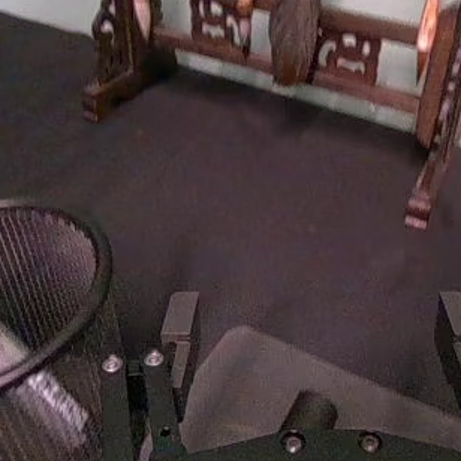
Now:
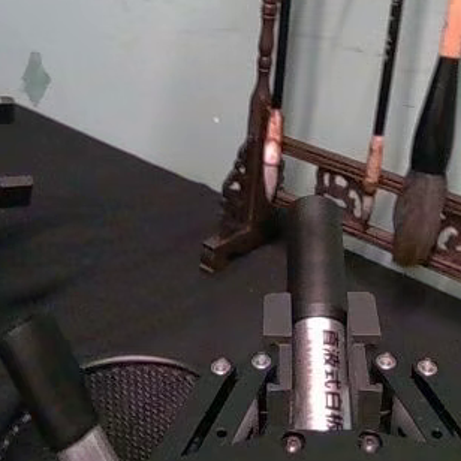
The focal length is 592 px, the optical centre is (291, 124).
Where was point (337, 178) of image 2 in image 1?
[212, 6]
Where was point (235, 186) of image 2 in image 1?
[107, 27]
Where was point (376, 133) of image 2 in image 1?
out of view
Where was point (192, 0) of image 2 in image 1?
out of view
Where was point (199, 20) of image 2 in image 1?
out of view
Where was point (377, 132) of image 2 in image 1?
out of view
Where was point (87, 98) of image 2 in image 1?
out of view
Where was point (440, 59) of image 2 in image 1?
out of view
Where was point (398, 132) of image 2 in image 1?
out of view
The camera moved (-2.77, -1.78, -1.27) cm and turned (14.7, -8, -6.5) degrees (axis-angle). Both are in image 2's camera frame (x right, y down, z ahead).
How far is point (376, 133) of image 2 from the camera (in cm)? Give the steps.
Match in image 1: out of view, so can't triangulate
Estimated depth ≈ 39.2 cm
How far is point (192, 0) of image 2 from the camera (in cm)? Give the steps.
Match in image 1: out of view, so can't triangulate
Estimated depth ≈ 57.6 cm
